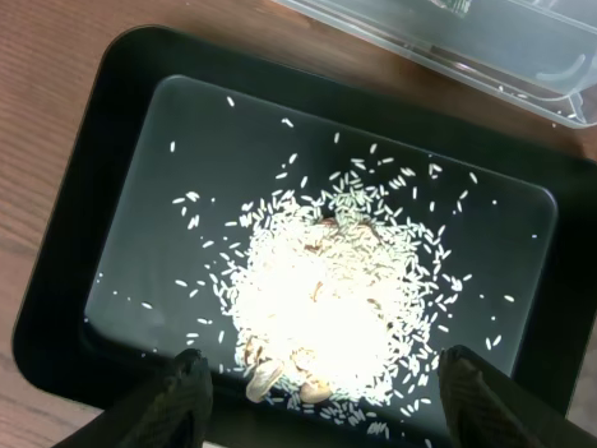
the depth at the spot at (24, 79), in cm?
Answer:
It's about 25.1 cm away.
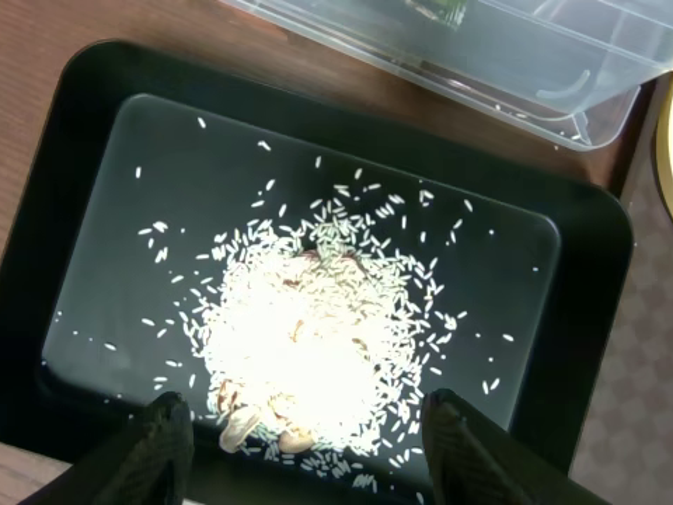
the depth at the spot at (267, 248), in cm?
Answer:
It's about 23.5 cm away.
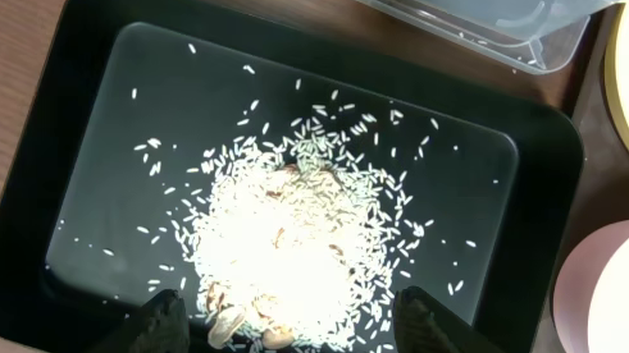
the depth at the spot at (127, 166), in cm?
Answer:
It's about 23.1 cm away.
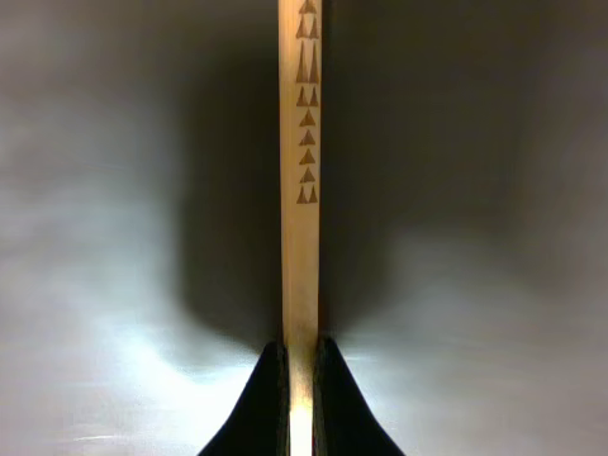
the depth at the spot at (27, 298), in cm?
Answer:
It's about 9.4 cm away.
